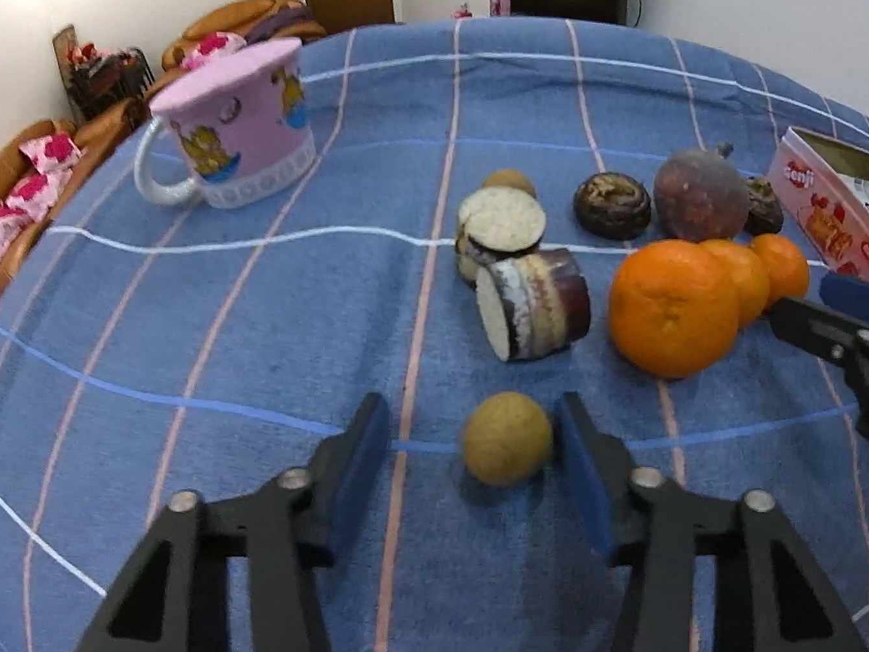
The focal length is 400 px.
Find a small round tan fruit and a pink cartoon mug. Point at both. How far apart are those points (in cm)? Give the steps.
Small round tan fruit: at (508, 436), depth ≈ 9.8 cm
Pink cartoon mug: at (235, 115), depth ≈ 16.7 cm
Offset across the image ≈ 19.0 cm
Depth offset = 16.7 − 9.8 = 6.9 cm
Total distance = √(offset across the image² + depth offset²) = √(19.0² + 6.9²) = 20.2 cm
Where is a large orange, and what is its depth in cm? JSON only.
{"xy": [673, 314], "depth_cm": 10.8}
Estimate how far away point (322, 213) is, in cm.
19.3
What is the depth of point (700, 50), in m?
0.243
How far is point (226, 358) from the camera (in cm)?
13.4
